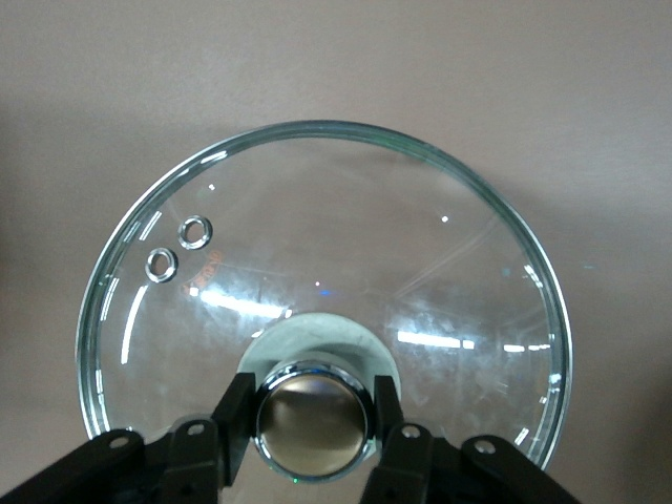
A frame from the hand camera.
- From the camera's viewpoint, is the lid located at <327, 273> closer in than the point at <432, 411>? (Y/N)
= N.
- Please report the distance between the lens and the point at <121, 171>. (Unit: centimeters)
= 32.1
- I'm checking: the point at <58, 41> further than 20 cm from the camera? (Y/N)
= Y.
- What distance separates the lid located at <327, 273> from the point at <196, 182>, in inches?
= 4.6
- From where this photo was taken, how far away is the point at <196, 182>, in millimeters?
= 210
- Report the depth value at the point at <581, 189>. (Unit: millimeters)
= 298
